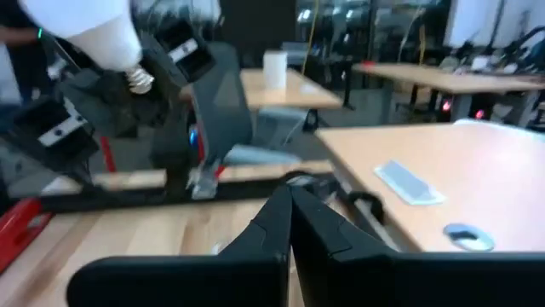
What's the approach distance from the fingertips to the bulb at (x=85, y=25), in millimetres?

78 mm

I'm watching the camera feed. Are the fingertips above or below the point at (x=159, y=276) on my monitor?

above

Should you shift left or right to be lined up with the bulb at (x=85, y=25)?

left

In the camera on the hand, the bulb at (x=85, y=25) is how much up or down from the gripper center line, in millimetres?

up: 69 mm

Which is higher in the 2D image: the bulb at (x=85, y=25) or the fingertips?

the bulb at (x=85, y=25)

